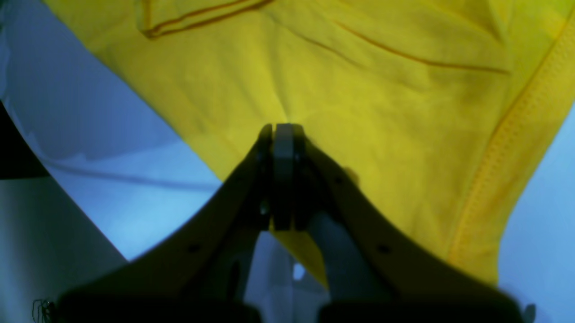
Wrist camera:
(1) Tell me the distance from the viewpoint to the spot at column 267, row 149. Use cm.
Solution: 9.9 centimetres.
(2) What depth does the camera see the spot at column 349, row 282 at in cm?
Solution: 6.7 centimetres.
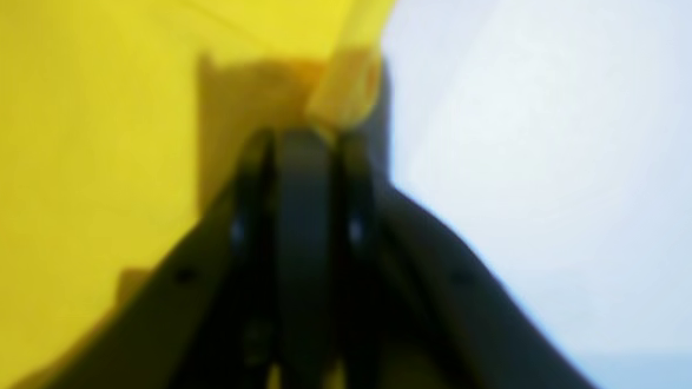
(3) Tell me the distance from the viewpoint to the spot at column 491, row 258. Use cm.
Solution: 14.4 centimetres.
(4) What depth does the camera see the spot at column 466, row 383 at in cm?
Solution: 6.7 centimetres.
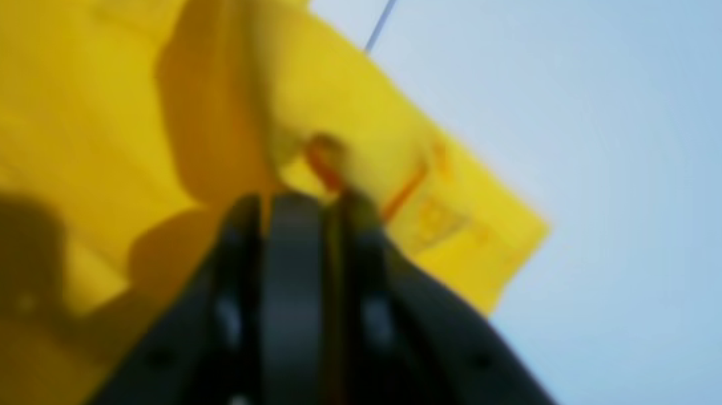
(5) Tell me the distance from the viewpoint to the spot at column 470, row 179. Use cm.
Solution: 23.2 centimetres.
(6) What depth does the camera see the spot at column 560, row 138 at in cm?
Solution: 24.5 centimetres.
